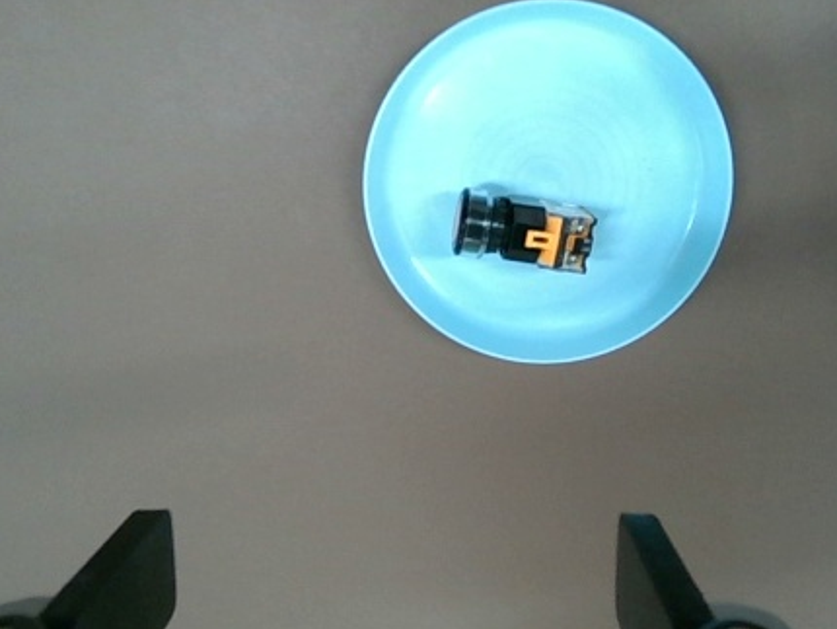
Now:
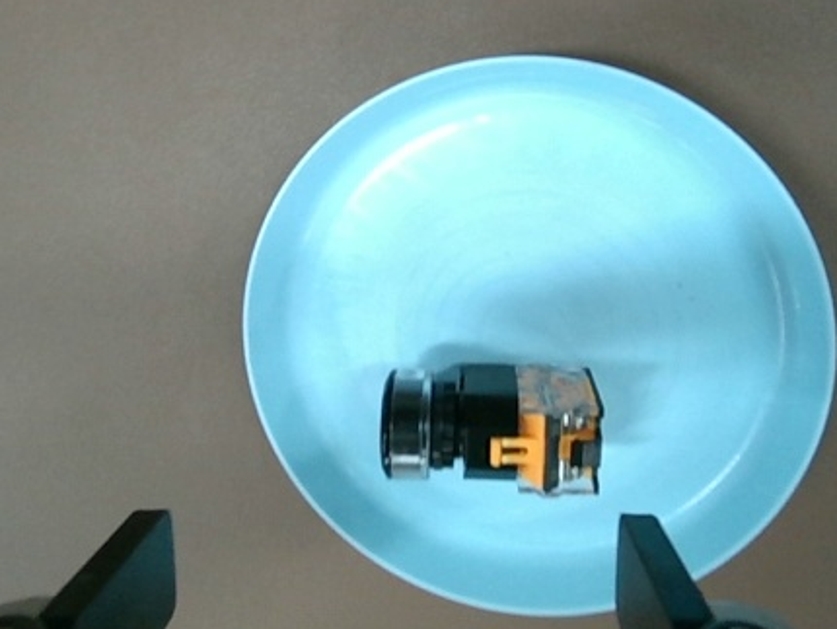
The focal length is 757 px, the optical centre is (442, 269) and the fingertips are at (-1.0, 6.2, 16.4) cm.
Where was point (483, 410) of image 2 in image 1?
[525, 212]
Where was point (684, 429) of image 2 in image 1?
[636, 251]
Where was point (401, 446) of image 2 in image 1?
[471, 233]
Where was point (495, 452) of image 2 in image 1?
[529, 239]
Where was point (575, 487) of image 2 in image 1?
[571, 268]
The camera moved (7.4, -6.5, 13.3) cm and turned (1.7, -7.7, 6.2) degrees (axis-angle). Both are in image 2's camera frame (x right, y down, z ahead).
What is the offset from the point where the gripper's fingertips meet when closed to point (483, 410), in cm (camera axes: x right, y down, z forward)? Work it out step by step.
In image 1: (525, 212)
Lens distortion: small
Without the rotation = (525, 212) rotated by (-1.7, 7.7, -6.2) degrees = (624, 219)
Disparity in y = 219 - 410 = -191 px
Pixels from centre = 219 - 269 = -50 px
Depth = (focal length * move down - pixels from centre * move ahead) / disparity = (757 * (-6.5) - (-50) * 13.3) / (-191) = (-4920.5 - (-665)) / (-191) = -4255.5 / (-191) = 22.3 cm
Right of the camera = (x - centre x) * depth / focal length = (483 - 442) * 22.3 / 757 = 1.2 cm
Down from the camera = (y - centre y) * depth / focal length = (410 - 269) * 22.3 / 757 = 4.2 cm
Offset = (right, down, depth) - fingertips = (1.2, 4.2, 22.3) - (-1.0, 6.2, 16.4) = (2.2, -2.0, 5.9) cm
Between the fingers? no
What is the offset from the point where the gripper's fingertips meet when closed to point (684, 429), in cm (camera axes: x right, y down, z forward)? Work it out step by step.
In image 1: (636, 251)
Lens distortion: small
Without the rotation = (636, 251) rotated by (-1.7, 7.7, -6.2) degrees = (747, 246)
Disparity in y = 246 - 429 = -183 px
Pixels from centre = 246 - 269 = -23 px
Depth = (focal length * move down - pixels from centre * move ahead) / disparity = (757 * (-6.5) - (-23) * 13.3) / (-183) = (-4920.5 - (-305.9)) / (-183) = -4614.6 / (-183) = 25.2 cm
Right of the camera = (x - centre x) * depth / focal length = (684 - 442) * 25.2 / 757 = 8.1 cm
Down from the camera = (y - centre y) * depth / focal length = (429 - 269) * 25.2 / 757 = 5.3 cm
Offset = (right, down, depth) - fingertips = (8.1, 5.3, 25.2) - (-1.0, 6.2, 16.4) = (9.1, -0.9, 8.8) cm
Between the fingers? no
